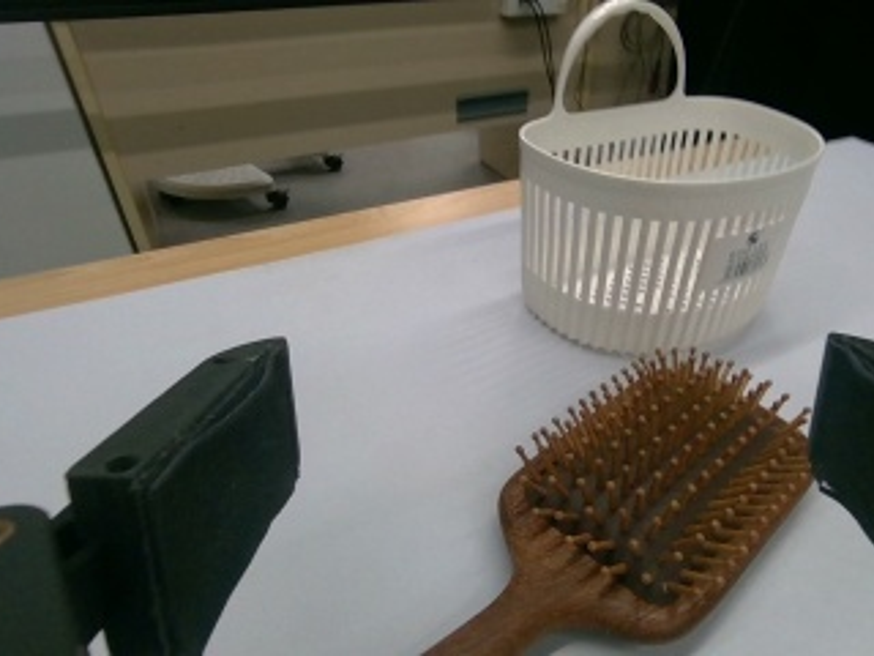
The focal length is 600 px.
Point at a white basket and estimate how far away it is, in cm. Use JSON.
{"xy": [618, 211], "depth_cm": 26.8}
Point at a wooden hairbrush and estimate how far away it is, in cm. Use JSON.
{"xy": [654, 493], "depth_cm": 21.2}
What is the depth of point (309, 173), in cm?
209.3
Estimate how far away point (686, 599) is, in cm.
19.0
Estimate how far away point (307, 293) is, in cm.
36.3
